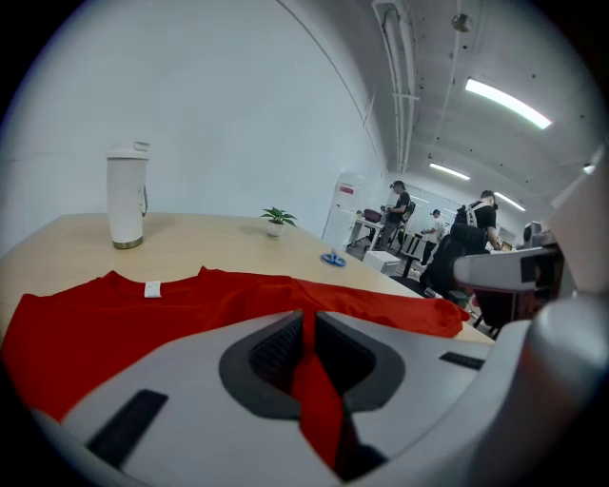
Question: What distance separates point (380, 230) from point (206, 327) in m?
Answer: 2.84

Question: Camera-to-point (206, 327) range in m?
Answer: 0.11

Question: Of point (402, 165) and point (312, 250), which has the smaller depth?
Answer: point (312, 250)

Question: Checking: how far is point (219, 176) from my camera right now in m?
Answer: 0.60

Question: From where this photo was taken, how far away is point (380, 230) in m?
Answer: 2.53

